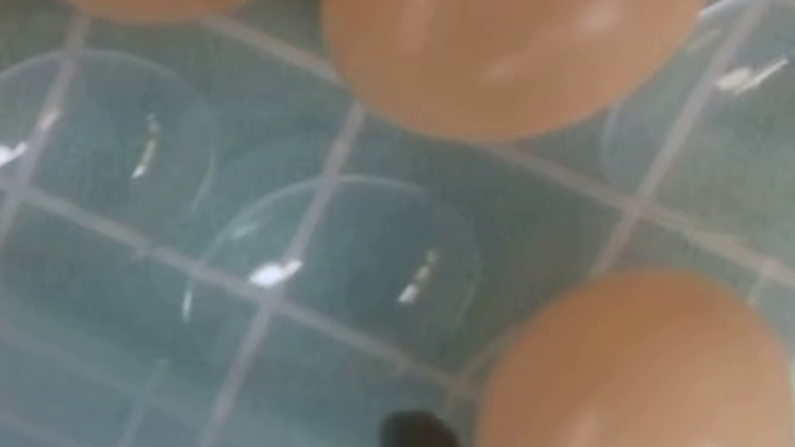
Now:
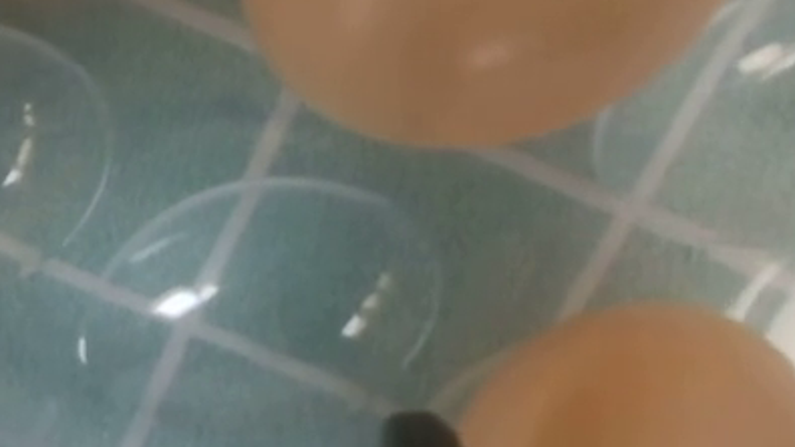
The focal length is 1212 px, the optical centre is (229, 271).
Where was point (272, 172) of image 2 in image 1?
[343, 171]
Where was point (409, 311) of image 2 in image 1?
[454, 290]
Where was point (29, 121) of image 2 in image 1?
[153, 128]
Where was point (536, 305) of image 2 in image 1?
[560, 285]
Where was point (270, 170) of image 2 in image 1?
[341, 170]
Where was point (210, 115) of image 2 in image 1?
[292, 128]
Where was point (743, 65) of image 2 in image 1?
[720, 84]
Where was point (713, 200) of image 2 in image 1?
[705, 198]
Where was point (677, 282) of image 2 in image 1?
[677, 267]
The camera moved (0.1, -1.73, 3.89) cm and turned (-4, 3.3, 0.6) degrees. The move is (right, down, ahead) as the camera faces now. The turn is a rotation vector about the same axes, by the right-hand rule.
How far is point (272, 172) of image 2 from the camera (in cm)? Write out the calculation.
Match in image 1: (343, 171)
Lens distortion: small
With the camera's turn undone = (343, 171) rotated by (4, -3.3, -0.6) degrees = (272, 85)
Disparity in y = 85 - 172 = -87 px
Pixels from centre = 85 - 271 = -186 px
Depth = (focal length * move down - pixels from centre * move ahead) / disparity = (1212 * (-1.73) - (-186) * 3.89) / (-87) = (-2096.76 - (-723.54)) / (-87) = -1373.22 / (-87) = 15.8 cm
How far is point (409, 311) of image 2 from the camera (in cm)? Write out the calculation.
Match in image 1: (454, 290)
Lens distortion: small
With the camera's turn undone = (454, 290) rotated by (4, -3.3, -0.6) degrees = (382, 204)
Disparity in y = 204 - 311 = -107 px
Pixels from centre = 204 - 271 = -67 px
Depth = (focal length * move down - pixels from centre * move ahead) / disparity = (1212 * (-1.73) - (-67) * 3.89) / (-107) = (-2096.76 - (-260.63)) / (-107) = -1836.13 / (-107) = 17.2 cm
